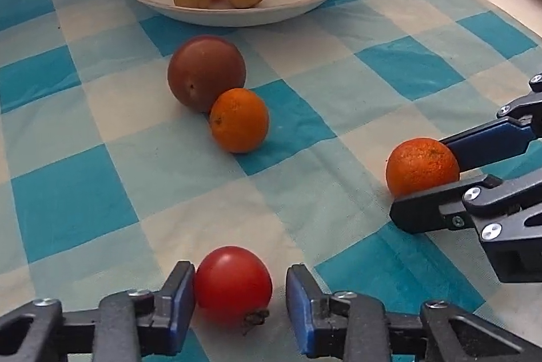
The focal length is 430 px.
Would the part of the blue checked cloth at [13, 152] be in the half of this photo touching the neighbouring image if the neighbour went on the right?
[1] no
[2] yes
1
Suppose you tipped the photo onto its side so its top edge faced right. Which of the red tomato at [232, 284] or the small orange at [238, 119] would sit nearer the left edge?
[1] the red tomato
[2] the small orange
1
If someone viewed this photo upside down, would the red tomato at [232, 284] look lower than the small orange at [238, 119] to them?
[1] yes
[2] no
2
